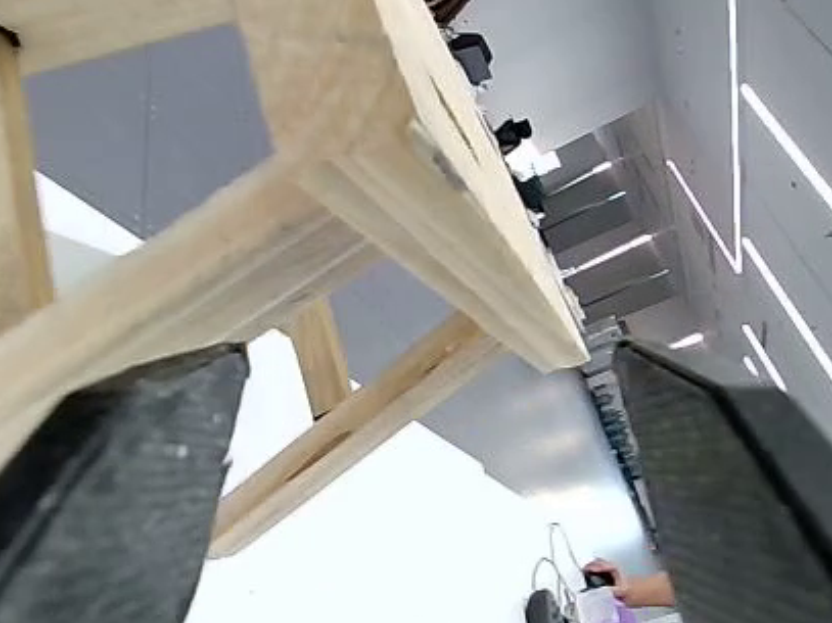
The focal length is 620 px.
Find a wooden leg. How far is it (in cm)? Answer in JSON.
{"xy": [452, 352], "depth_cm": 20.2}
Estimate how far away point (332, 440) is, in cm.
21.3
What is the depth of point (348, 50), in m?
0.087
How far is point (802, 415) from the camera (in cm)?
6.5
